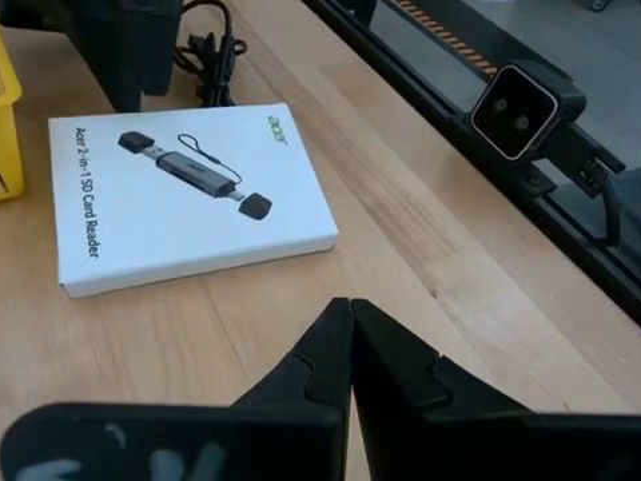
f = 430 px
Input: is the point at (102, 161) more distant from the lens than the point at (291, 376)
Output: yep
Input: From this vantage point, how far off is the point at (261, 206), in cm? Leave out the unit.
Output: 19.6
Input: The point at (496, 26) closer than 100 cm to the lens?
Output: nope
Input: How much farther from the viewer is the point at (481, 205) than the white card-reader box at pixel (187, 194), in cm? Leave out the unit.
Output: 6.9
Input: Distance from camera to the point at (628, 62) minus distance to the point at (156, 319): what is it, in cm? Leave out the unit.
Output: 197.3
